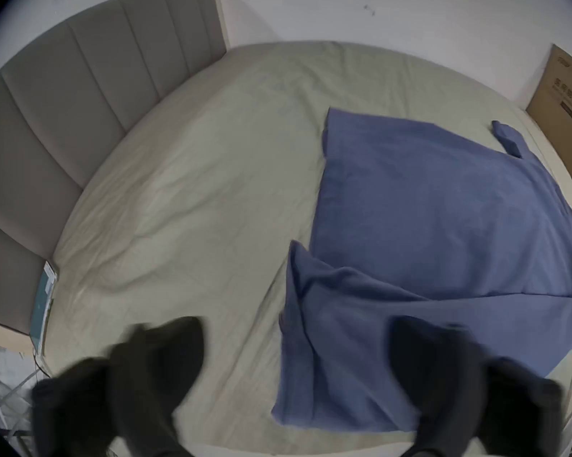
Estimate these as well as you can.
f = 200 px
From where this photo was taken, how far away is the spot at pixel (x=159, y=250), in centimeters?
19.1
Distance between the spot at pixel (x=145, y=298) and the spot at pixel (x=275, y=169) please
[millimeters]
197
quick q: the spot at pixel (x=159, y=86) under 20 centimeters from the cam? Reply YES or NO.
NO.
